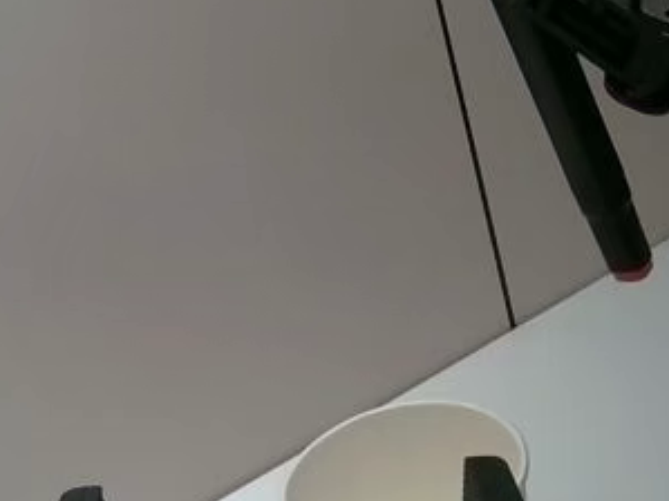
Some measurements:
The z-distance from the camera to pixel (23,435) is 45 cm.
Pixel (61,231) lies at roughly 44 cm from the camera.
From the viewpoint of this photo, pixel (408,475) is 36 cm away.
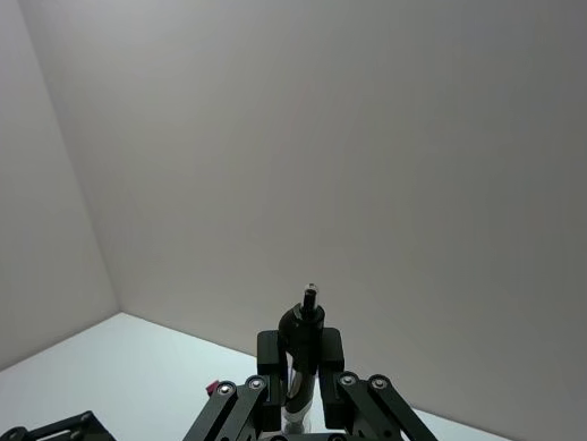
The z-distance from the camera to pixel (137,390) is 68 cm.
Pixel (16,203) lies at roughly 84 cm from the camera.
From the viewpoint of this photo, pixel (337,37) is 43 cm away.
